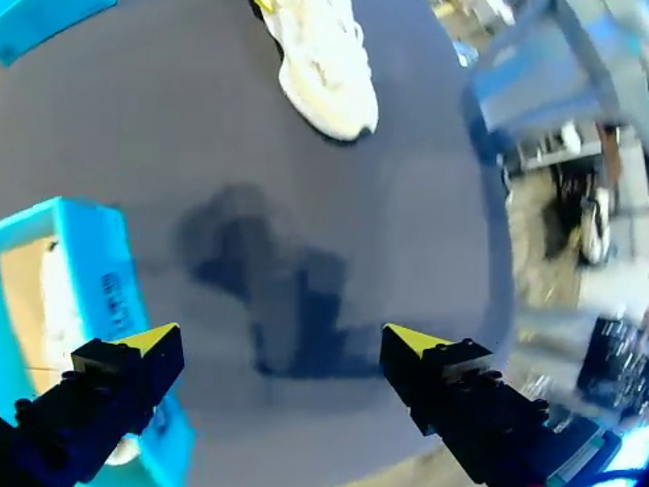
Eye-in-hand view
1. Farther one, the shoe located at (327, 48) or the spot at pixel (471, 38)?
The farther one is the spot at pixel (471, 38).
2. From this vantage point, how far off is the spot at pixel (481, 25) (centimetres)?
Looks like 147.7 cm.
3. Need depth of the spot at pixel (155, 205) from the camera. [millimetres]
It's 305 mm away.
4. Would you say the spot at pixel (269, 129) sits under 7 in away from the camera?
No
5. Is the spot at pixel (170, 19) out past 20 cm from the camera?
Yes
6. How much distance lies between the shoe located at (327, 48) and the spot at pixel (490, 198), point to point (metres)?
I get 0.384 m.
